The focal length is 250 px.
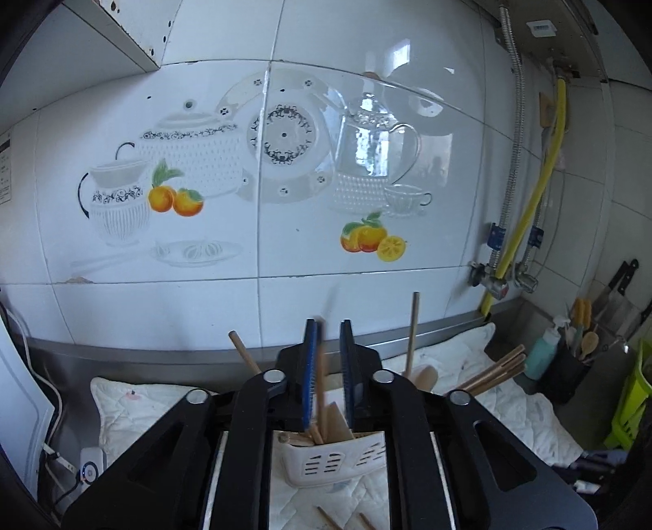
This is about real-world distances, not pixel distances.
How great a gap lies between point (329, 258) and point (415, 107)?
0.229m

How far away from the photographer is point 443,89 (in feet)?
0.865

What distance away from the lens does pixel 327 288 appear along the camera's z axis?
1.080ft

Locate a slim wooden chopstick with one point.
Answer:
(322, 391)

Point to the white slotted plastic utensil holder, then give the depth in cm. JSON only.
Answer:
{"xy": [338, 459], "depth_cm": 20.2}

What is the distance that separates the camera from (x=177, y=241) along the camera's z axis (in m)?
0.242

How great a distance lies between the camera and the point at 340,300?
34.3 cm

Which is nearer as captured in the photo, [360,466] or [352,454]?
[352,454]

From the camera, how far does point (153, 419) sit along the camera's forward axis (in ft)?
0.848

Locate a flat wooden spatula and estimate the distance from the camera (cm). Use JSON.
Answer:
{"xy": [336, 420], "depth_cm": 22.3}

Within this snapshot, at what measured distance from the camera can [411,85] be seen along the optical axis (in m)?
0.251

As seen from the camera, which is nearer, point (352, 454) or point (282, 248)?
point (352, 454)

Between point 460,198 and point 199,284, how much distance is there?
0.387 meters

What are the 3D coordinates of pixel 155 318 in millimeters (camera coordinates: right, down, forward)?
(-225, 71, 265)

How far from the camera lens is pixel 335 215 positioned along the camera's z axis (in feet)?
0.959

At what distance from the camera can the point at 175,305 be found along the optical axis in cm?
26.9

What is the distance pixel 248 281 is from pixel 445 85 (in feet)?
1.251

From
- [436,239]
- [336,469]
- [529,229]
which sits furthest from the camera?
[529,229]

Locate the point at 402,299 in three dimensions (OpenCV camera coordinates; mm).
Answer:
(116, 56, 382)

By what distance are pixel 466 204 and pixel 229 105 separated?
359mm
